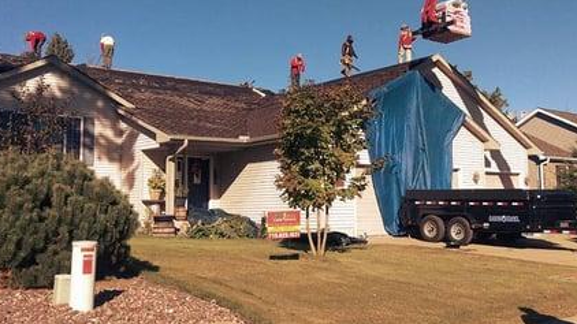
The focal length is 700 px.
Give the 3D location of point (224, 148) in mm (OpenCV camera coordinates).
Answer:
(-2028, -440, 22535)

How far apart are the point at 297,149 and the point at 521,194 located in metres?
7.42

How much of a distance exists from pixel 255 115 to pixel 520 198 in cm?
997

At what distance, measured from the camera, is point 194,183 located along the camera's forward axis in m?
23.5

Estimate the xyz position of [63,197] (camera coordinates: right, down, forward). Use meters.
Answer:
(-2.83, 0.45, 8.97)

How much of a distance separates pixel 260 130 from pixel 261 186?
1.87 meters

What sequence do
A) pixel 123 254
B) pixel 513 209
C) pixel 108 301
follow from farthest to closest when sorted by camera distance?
pixel 513 209
pixel 123 254
pixel 108 301

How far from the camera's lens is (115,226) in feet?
30.9

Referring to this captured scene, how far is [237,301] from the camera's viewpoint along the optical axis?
879 centimetres

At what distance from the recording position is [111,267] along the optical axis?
9.75 metres

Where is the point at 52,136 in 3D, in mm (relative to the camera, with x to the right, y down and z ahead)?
(-6174, -685, 18623)

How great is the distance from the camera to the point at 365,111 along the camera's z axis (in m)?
14.2

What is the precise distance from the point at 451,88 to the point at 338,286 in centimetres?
1609

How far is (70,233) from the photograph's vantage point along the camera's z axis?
8857mm

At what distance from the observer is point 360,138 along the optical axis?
561 inches

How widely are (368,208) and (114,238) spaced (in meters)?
12.6

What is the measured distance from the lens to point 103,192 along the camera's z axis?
952 cm

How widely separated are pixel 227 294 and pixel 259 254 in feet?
16.9

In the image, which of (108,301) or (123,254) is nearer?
(108,301)

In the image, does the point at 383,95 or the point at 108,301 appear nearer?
the point at 108,301

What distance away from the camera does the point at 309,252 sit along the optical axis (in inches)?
598

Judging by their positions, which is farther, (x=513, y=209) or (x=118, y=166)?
(x=118, y=166)

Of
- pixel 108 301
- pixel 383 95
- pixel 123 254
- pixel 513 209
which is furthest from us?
pixel 383 95
